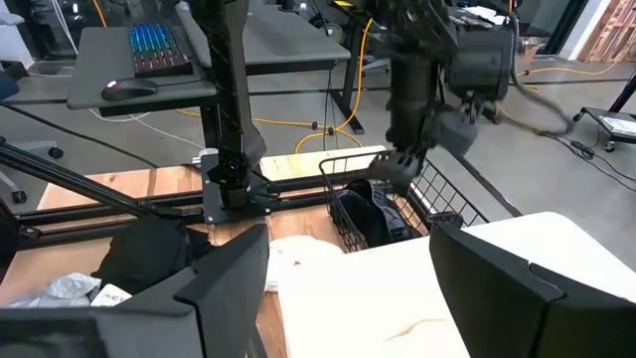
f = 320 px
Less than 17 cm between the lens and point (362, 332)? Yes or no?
No
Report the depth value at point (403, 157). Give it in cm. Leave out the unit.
43.8
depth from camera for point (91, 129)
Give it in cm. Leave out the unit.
221.7
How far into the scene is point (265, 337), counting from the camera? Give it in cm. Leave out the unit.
44.8
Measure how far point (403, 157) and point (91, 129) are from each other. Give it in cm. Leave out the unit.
249.8
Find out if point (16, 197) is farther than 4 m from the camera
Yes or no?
No
